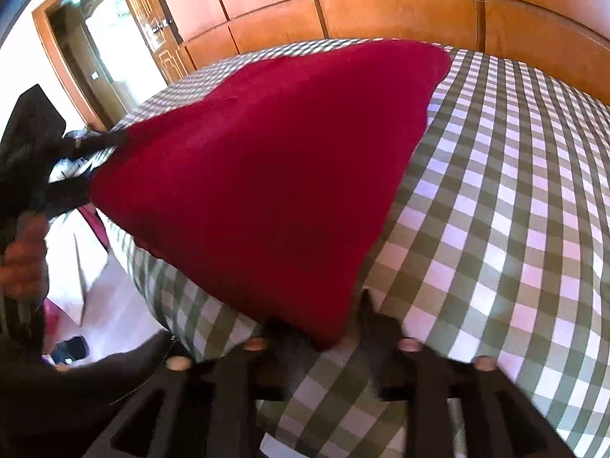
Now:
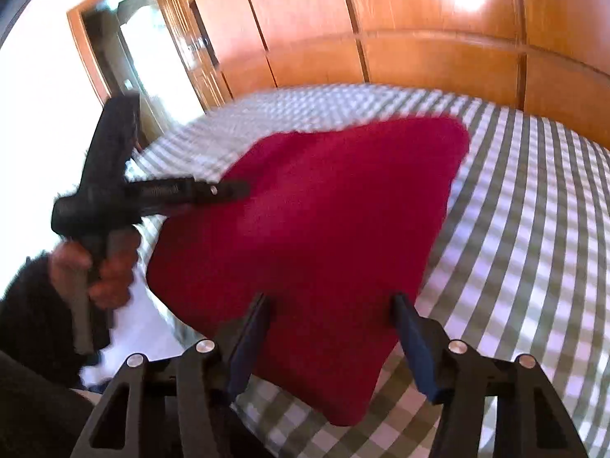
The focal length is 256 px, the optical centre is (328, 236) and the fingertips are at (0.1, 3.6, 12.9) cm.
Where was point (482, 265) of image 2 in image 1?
[473, 177]
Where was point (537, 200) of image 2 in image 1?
[520, 123]
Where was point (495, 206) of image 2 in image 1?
[477, 125]
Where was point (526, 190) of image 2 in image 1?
[508, 114]
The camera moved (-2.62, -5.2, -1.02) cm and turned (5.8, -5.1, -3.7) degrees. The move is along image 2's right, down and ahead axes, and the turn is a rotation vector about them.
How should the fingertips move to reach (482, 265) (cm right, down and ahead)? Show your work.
In image 1: (473, 177)
Lens distortion: too large to triangulate
Depth by eye ≈ 17.2 cm
Right of the camera ≈ 12.0 cm
Down from the camera ≈ 2.3 cm
Offset = (right, down, depth) - fingertips = (12.0, 2.3, 17.2) - (0.1, 3.6, 12.9) = (11.9, -1.3, 4.3) cm
Between the fingers? no
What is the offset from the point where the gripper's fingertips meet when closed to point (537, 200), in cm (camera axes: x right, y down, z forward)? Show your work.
In image 1: (520, 123)
Lens distortion: too large to triangulate
Depth by eye ≈ 19.7 cm
Right of the camera ≈ 21.7 cm
Down from the camera ≈ -3.7 cm
Offset = (right, down, depth) - fingertips = (21.7, -3.7, 19.7) - (0.1, 3.6, 12.9) = (21.6, -7.3, 6.8) cm
Between the fingers? no
